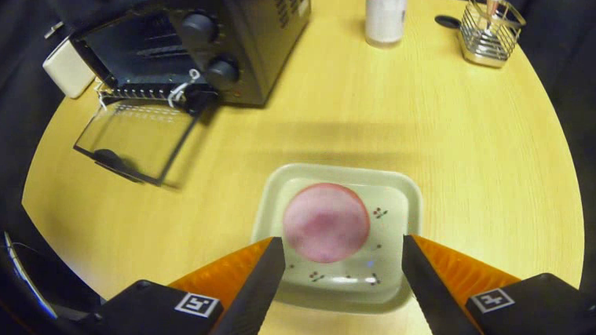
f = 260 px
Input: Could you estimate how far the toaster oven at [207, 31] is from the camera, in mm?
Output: about 195mm
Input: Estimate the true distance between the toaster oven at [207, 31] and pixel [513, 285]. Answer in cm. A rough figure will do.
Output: about 29cm
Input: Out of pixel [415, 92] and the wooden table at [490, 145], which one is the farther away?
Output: pixel [415, 92]
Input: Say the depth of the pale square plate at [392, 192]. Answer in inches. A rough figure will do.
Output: about 9in
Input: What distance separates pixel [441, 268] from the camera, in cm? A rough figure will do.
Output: about 10cm
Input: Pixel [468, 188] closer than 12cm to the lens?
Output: no
